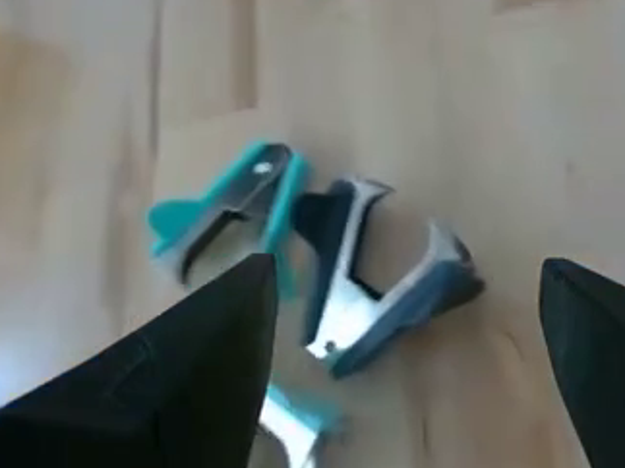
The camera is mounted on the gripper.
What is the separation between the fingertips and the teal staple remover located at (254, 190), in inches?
4.5
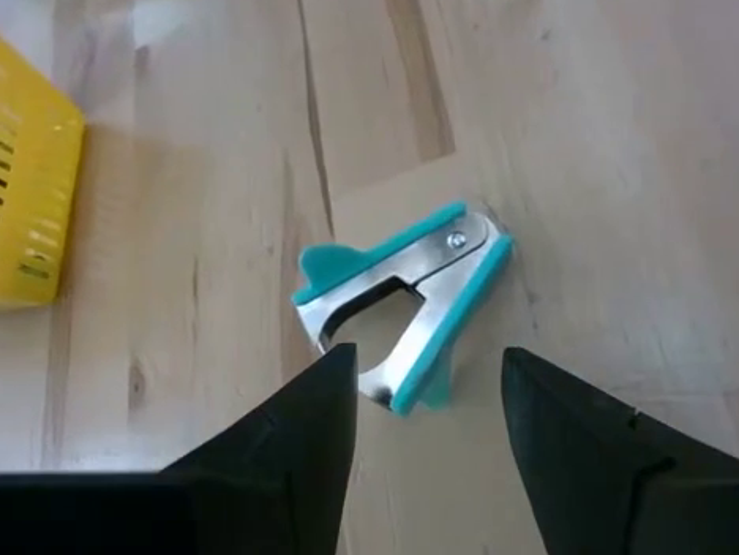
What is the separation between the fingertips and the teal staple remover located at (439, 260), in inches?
1.4
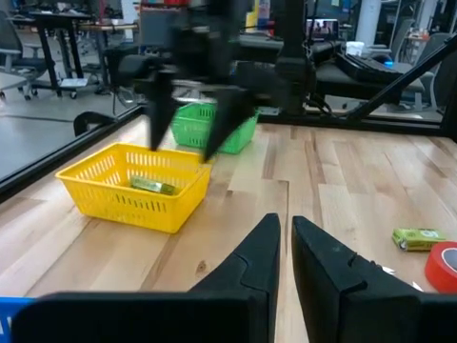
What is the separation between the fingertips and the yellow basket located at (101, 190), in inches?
11.8
